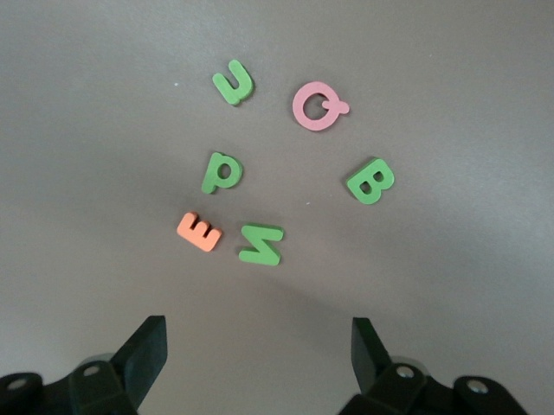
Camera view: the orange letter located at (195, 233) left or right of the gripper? Left
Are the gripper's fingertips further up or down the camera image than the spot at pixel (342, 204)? Down
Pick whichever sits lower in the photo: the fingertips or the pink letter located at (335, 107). The fingertips
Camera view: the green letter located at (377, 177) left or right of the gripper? Right
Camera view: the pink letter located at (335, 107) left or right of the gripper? Right
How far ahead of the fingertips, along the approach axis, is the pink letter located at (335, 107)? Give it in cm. 7.8 cm
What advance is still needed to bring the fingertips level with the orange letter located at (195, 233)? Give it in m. 0.100 m
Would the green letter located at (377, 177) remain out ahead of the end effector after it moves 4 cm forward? Yes
